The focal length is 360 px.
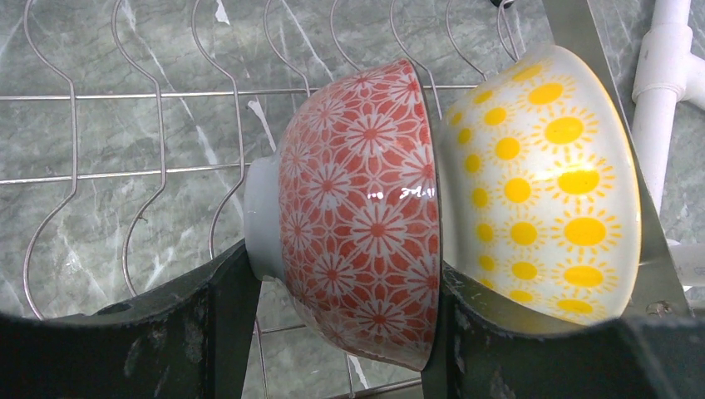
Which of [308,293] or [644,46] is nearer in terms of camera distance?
[308,293]

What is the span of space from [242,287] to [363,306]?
4.4 centimetres

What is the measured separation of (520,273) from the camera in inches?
4.91

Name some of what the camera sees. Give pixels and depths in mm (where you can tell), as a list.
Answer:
- rack wires (125, 99)
- red flower-patterned bowl (367, 209): 90 mm

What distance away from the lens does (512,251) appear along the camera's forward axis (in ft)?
0.402

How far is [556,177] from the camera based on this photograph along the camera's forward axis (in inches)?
4.40

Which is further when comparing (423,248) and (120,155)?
(120,155)

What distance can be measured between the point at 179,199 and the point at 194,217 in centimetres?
1.4

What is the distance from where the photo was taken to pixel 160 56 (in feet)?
0.771

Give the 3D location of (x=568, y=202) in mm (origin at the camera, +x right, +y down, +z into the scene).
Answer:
(67, 0, 110)

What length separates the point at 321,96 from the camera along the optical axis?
0.112 m

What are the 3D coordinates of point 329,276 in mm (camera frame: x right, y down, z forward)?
(-6, 20, 96)

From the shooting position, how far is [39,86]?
215mm

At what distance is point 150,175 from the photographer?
21.7 cm

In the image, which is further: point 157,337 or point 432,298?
point 432,298

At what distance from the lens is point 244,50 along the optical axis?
0.249m

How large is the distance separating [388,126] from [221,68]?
19.1 centimetres

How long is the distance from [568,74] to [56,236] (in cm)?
25.9
